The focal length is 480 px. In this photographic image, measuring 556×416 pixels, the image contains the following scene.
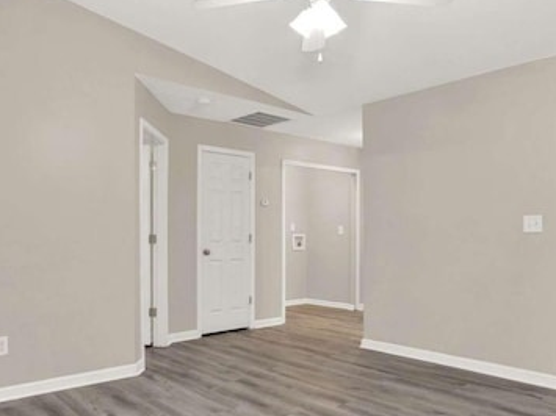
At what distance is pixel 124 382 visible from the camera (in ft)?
11.5

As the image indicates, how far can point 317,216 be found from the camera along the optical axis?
26.2 feet

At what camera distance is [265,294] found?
5.88 metres

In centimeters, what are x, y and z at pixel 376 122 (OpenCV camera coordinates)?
(94, -82, 487)

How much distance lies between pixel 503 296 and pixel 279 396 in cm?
198

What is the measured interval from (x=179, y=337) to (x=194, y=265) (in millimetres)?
780

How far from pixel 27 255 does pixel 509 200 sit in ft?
12.0

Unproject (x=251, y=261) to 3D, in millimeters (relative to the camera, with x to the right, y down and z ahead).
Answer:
(-336, 653, 5683)

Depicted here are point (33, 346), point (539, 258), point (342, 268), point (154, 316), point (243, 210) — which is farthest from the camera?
point (342, 268)

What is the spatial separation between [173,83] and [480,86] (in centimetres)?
255

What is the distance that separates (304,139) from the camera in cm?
647

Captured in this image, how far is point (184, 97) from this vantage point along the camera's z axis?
177 inches

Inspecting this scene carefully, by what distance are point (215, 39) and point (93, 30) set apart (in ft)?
3.07

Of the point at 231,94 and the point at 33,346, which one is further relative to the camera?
the point at 231,94

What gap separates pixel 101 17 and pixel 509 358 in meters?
4.14

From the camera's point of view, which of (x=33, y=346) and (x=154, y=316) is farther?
(x=154, y=316)

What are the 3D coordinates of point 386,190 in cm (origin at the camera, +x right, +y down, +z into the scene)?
(102, -16, 477)

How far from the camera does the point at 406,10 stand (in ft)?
10.9

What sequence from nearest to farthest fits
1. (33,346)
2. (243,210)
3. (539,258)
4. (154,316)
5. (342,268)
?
(33,346), (539,258), (154,316), (243,210), (342,268)

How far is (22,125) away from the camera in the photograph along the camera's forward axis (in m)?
3.24

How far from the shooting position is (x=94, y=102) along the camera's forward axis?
362 centimetres

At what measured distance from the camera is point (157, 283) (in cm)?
475
